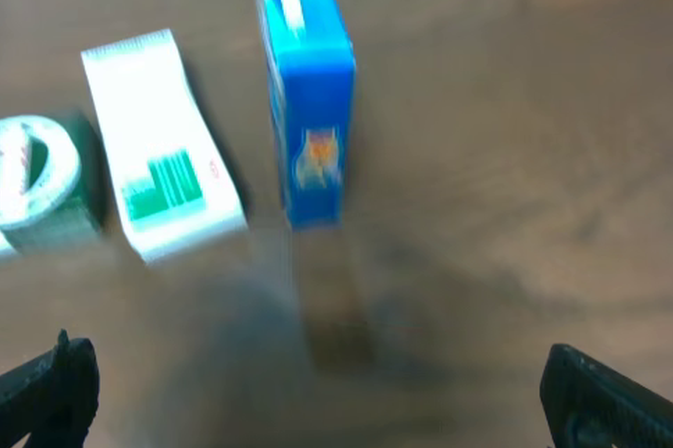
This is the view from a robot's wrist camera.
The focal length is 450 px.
Prompt: Fingertips to the blue box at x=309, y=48, what's the distance? Tell me briefly.
Response: Approximately 10.1 centimeters.

